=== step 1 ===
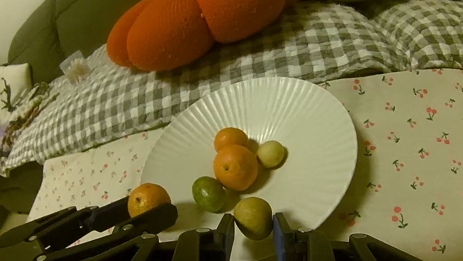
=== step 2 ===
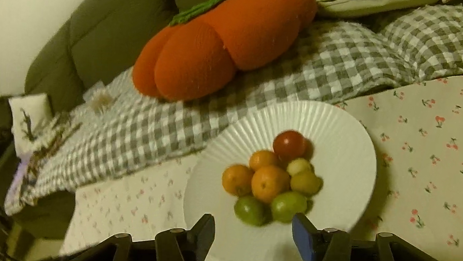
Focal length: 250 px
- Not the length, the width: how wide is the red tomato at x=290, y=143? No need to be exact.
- 4 centimeters
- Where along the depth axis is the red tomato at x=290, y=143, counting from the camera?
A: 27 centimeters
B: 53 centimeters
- A
